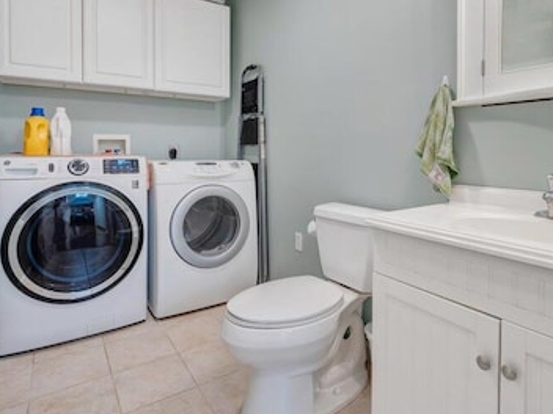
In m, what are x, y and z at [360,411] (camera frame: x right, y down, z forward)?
(0.34, 0.80, 1.57)

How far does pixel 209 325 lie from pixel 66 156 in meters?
1.24

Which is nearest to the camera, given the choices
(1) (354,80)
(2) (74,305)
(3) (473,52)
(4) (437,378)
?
(4) (437,378)

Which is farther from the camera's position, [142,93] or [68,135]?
[142,93]

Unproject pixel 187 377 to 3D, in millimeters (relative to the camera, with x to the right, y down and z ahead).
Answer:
(-392, 742, 1791)

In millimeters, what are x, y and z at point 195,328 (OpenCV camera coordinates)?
(-452, 665, 2227)

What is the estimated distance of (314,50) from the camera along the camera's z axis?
6.43ft

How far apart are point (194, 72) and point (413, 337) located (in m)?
2.29

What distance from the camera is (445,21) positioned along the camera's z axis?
4.28 feet

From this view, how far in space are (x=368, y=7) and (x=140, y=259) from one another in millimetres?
1856

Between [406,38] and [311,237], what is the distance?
1.17 metres

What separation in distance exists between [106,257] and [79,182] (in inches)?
17.7

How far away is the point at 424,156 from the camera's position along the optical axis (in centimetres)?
132

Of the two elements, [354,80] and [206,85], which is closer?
[354,80]

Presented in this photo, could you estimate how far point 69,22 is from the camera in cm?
216

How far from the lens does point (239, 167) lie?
243 cm

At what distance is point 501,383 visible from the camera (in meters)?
0.87

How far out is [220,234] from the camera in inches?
98.2

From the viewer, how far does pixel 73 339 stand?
2.13m

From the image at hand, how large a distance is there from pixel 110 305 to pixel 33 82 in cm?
147

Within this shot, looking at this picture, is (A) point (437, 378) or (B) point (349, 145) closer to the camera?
(A) point (437, 378)

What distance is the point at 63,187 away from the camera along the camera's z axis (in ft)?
6.47

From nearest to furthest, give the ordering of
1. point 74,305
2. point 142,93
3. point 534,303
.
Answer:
1. point 534,303
2. point 74,305
3. point 142,93
